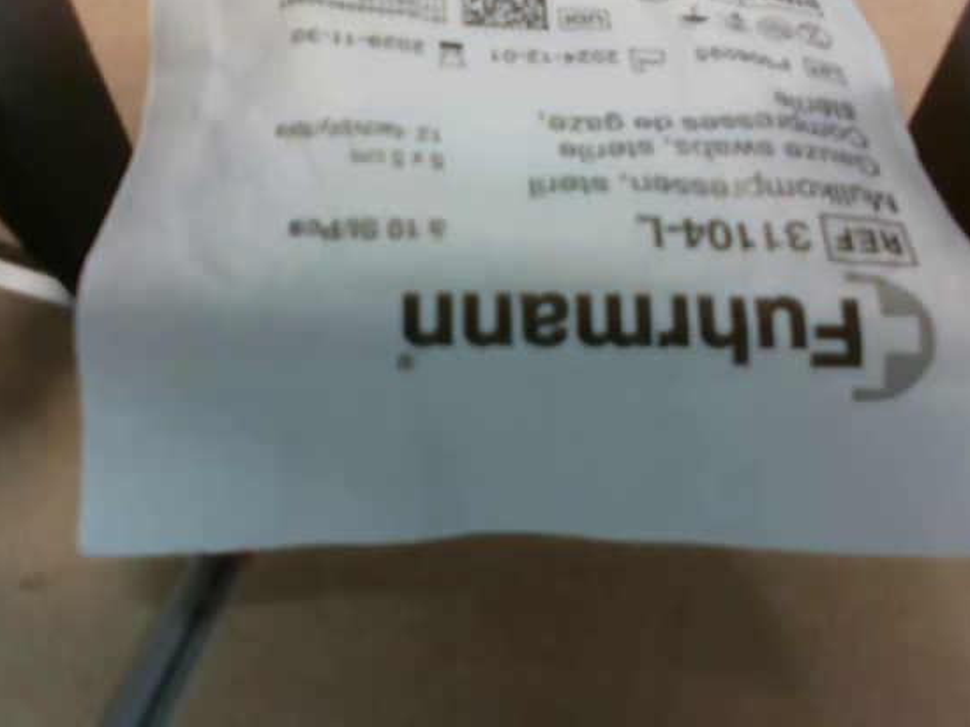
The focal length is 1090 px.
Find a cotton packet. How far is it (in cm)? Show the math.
Pixel: (524, 233)
Endpoints: (108, 217), (951, 217)
Size in the image = 951 − 108 = 843 px
Physical size ≈ 7.0 cm
Distance from the camera = focal length × physical size ÷ size in the image = 1090 × 7.0 ÷ 843 = 9.1 cm
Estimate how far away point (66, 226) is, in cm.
9.8
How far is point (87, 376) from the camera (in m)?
0.082
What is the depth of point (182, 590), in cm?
9.4
